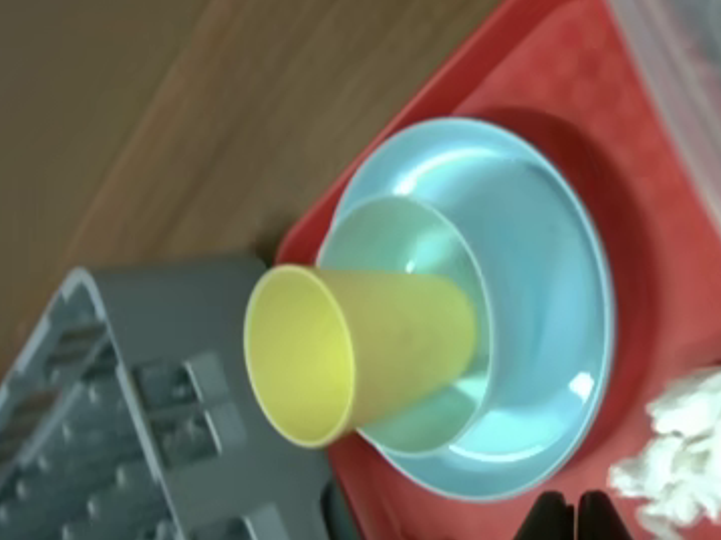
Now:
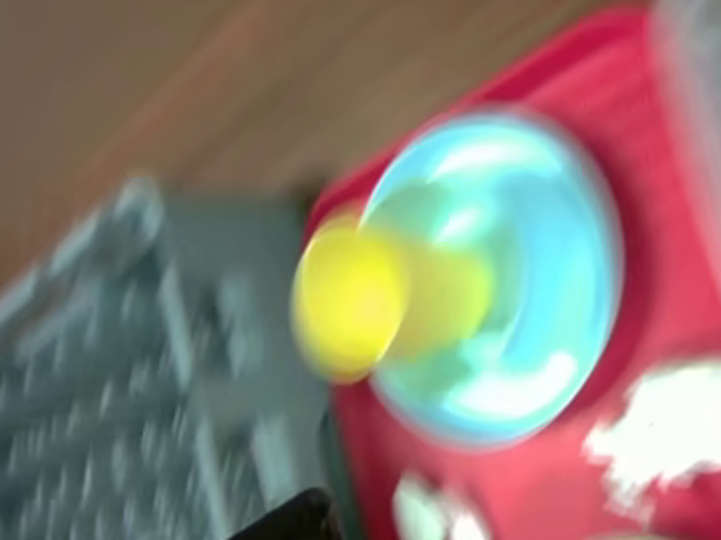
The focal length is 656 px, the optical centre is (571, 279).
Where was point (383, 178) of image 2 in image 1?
[340, 205]
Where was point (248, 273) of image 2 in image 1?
[216, 348]
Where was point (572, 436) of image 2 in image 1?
[599, 468]
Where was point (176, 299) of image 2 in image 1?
[131, 392]
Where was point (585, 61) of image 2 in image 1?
[536, 31]
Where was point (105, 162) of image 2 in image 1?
[78, 247]
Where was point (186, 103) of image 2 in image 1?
[141, 170]
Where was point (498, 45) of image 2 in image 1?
[440, 35]
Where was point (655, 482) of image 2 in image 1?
[703, 513]
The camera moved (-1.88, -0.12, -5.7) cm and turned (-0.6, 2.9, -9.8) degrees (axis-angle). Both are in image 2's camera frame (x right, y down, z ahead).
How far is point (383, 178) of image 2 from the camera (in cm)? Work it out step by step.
Match in image 1: (340, 205)
Lens distortion: small
Corrected for the turn = (340, 205) rotated by (0.6, -2.9, 9.8) degrees = (319, 155)
Parallax in x = 319 - 383 = -64 px
Pixels from centre = 319 - 571 = -252 px
Depth = (focal length * move right - pixels from centre * move ahead) / parallax = (656 * (-1.88) - (-252) * (-5.7)) / (-64) = (-1233.28 - 1436.4) / (-64) = -2669.68 / (-64) = 41.7 cm
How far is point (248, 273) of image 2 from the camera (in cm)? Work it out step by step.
Match in image 1: (216, 348)
Lens distortion: small
Corrected for the turn = (216, 348) rotated by (0.6, -2.9, 9.8) degrees = (166, 277)
Parallax in x = 166 - 248 = -82 px
Pixels from centre = 166 - 571 = -405 px
Depth = (focal length * move right - pixels from centre * move ahead) / parallax = (656 * (-1.88) - (-405) * (-5.7)) / (-82) = (-1233.28 - 2308.5) / (-82) = -3541.78 / (-82) = 43.2 cm
